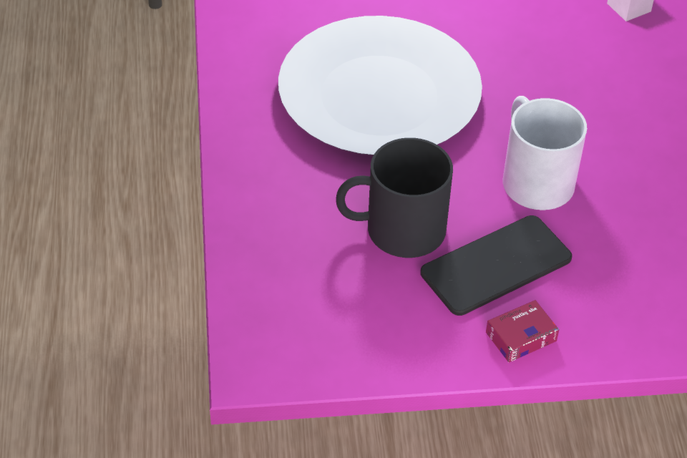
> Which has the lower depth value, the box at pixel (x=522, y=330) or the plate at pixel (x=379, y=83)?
box
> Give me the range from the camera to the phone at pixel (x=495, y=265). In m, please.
1.56
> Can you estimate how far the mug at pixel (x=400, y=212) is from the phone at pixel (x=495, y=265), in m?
0.13
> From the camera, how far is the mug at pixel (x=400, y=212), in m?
1.53
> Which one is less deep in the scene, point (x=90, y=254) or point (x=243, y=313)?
point (x=243, y=313)
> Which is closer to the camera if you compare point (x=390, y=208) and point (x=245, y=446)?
point (x=390, y=208)
